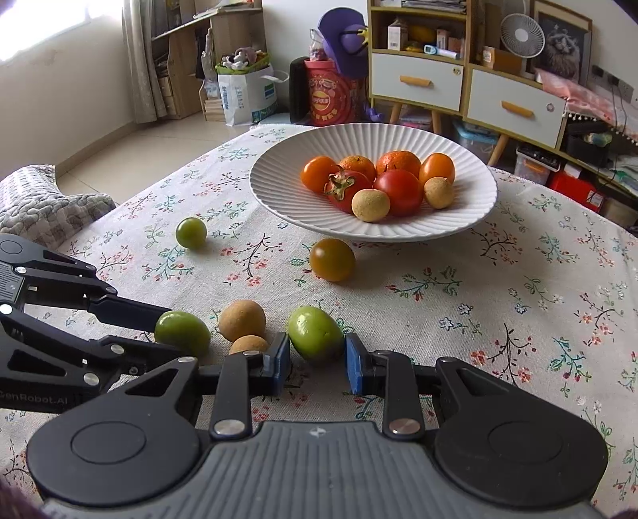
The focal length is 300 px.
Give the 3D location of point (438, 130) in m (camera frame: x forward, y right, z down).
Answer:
(0.957, 0.456, -0.526)

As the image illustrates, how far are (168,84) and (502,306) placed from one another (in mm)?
2157

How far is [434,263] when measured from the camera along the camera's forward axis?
19.3 centimetres

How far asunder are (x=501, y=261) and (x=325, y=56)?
4.128 feet

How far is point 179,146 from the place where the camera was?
50.33 inches

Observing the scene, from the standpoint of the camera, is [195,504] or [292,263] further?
[292,263]

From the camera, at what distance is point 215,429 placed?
0.168 ft

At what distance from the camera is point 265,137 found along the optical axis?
386mm

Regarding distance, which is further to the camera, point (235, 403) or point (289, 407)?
point (289, 407)

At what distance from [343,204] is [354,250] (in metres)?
0.036

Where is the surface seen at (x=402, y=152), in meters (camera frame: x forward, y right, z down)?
(0.224, 0.071, -0.098)

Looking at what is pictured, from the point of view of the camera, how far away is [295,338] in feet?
0.466

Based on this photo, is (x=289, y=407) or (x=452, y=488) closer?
(x=452, y=488)

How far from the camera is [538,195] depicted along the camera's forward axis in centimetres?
25.0

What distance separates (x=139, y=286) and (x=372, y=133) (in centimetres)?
26.4

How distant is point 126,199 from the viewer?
0.949 m

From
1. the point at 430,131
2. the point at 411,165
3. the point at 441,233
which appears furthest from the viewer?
the point at 430,131

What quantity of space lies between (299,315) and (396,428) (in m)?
0.098

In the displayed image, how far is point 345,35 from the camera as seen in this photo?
0.881 m

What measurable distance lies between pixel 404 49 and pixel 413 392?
115.3 centimetres

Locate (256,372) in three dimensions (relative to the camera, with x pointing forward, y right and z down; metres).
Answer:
(0.098, -0.021, 0.035)

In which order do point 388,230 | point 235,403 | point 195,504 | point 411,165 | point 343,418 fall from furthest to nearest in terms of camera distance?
point 411,165 → point 388,230 → point 343,418 → point 235,403 → point 195,504

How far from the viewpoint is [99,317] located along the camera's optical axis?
0.432 feet
